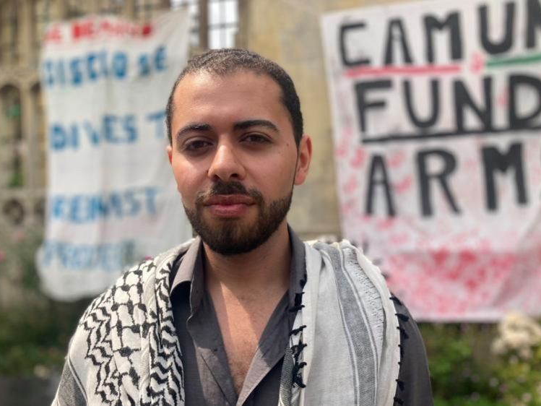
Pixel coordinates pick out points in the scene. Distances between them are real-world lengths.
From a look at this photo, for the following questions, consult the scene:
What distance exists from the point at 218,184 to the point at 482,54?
325 cm

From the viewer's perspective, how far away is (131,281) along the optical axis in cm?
150

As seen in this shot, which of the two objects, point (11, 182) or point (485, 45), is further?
point (11, 182)

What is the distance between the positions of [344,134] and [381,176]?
0.39 meters

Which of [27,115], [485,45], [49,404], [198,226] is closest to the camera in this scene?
[198,226]

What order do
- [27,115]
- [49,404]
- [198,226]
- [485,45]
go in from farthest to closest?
[27,115], [49,404], [485,45], [198,226]

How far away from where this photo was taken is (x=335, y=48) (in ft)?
14.3

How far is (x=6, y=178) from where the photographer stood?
625 cm

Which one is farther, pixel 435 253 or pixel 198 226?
pixel 435 253

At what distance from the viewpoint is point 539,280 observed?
4000 millimetres

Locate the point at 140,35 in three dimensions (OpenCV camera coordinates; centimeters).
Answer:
(-102, -132, 492)

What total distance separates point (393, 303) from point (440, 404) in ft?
8.87

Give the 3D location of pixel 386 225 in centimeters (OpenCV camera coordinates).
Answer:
(80, 15, 432)

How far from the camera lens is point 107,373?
1383 millimetres

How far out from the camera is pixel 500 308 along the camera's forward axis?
4.11 meters

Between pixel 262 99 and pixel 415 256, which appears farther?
pixel 415 256

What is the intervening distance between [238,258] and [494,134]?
3.10 m

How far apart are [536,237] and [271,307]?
3.06 metres

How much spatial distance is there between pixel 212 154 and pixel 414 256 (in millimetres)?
3163

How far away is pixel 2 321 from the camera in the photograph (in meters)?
5.93

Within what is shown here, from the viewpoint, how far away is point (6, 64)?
6.25 meters

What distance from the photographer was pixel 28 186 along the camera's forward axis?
6.15 m

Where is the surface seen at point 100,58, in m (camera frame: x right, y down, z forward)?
(-1.36, -1.15, 5.00)
